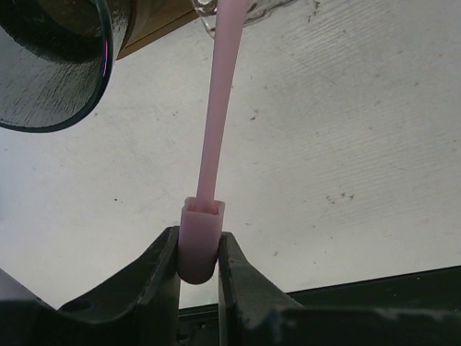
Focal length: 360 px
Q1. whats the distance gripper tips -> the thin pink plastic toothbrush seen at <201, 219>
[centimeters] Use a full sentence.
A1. The thin pink plastic toothbrush seen at <201, 219> sits 3.2 cm from the gripper's fingertips.

